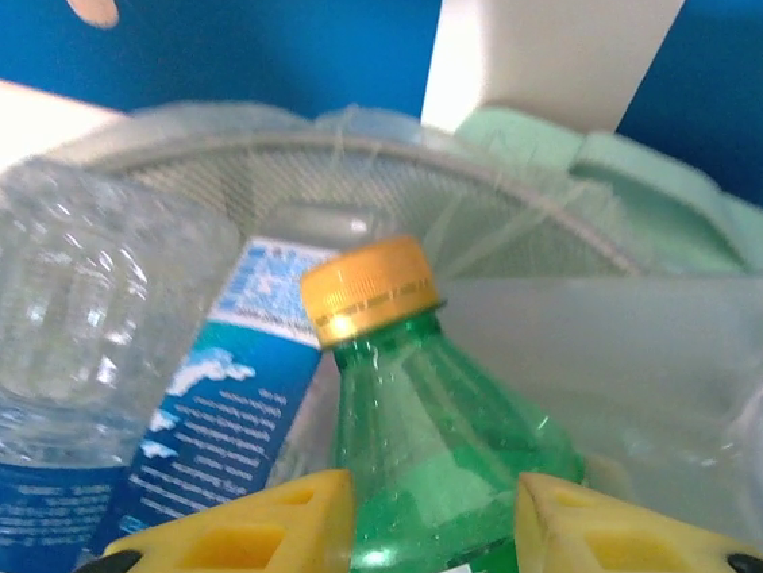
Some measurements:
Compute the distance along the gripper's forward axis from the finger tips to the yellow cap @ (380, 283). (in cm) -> Approx. 3.3 centimeters.
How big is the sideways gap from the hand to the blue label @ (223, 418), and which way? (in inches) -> It's 2.1 inches to the left.
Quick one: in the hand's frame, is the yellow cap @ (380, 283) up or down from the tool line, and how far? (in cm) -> Go 2.6 centimeters up.
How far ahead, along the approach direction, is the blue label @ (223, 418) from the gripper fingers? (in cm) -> Estimated 3.8 centimeters.
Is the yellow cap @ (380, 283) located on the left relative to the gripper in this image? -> yes
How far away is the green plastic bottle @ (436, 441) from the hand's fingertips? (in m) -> Roughly 0.013 meters.
